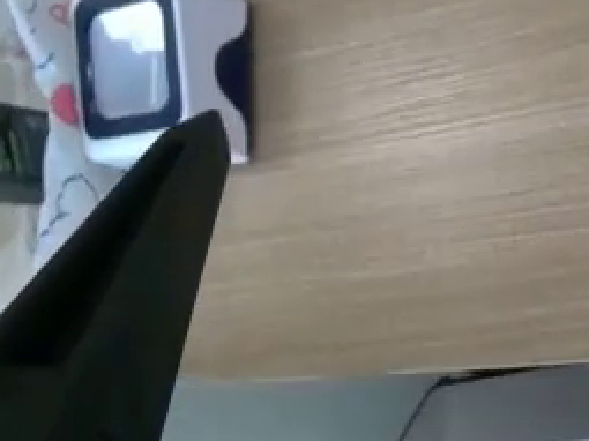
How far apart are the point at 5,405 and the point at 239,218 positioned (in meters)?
0.428

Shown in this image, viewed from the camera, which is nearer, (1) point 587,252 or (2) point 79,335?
(2) point 79,335

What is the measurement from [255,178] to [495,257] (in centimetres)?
17.4

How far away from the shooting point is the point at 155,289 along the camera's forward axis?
0.337 ft

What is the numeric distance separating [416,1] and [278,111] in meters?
0.116

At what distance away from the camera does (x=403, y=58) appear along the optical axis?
0.446 metres

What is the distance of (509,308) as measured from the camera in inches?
15.52

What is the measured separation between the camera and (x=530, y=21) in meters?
0.399

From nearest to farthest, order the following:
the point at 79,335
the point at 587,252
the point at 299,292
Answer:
the point at 79,335, the point at 587,252, the point at 299,292

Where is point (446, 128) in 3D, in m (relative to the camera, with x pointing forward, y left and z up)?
(0.424, -0.087, 0.053)

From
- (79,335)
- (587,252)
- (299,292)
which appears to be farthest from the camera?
(299,292)

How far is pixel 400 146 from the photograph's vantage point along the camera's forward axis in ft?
1.450

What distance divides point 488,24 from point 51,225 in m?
0.295

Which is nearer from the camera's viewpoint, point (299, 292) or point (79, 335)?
point (79, 335)

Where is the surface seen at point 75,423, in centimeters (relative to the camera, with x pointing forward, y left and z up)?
(8.2, 2.1, -2.0)

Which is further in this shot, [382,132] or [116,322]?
[382,132]

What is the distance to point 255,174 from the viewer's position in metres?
0.503

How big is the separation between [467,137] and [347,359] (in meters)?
0.148

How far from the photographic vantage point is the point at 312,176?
0.477 metres

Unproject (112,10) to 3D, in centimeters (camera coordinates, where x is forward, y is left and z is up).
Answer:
(49.5, 11.0, 13.1)

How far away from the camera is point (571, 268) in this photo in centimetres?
37.5

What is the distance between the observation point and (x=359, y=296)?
0.450 m

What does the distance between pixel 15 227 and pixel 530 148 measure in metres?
0.393
